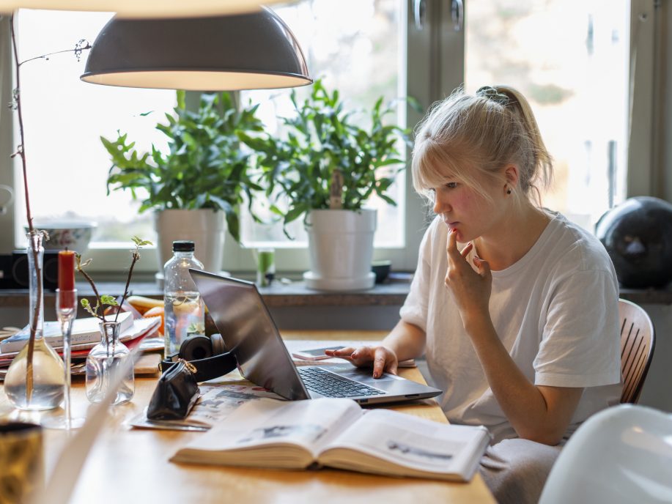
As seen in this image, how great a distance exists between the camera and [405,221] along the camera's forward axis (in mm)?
2749

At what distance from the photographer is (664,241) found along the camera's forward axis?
7.68 ft

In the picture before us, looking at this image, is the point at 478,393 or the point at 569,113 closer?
the point at 478,393

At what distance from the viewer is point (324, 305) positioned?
8.18 ft

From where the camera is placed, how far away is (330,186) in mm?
2420

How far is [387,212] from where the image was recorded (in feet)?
9.11

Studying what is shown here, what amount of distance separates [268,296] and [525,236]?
0.95 metres

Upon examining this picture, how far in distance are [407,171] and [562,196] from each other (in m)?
0.54

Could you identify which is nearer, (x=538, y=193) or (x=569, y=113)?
(x=538, y=193)

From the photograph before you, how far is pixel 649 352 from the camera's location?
1575mm

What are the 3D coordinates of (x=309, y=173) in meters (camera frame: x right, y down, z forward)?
(-0.08, -0.24, 2.44)

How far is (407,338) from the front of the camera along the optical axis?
69.4 inches

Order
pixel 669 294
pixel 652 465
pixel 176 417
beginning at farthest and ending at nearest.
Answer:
pixel 669 294
pixel 176 417
pixel 652 465

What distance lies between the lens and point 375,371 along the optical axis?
4.94ft

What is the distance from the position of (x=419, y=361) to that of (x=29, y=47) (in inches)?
65.9

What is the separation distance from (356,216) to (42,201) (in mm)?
1112

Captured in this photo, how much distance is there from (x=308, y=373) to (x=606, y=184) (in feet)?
5.40

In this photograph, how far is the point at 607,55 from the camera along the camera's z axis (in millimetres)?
2703

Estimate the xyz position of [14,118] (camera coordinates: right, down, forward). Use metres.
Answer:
(-1.09, -0.45, 2.68)

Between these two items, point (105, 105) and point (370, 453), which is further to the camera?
point (105, 105)

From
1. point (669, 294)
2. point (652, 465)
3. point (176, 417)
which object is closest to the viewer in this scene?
point (652, 465)

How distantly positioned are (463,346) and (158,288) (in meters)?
1.12

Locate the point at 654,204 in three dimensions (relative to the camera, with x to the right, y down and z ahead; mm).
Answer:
(954, -141, 2375)
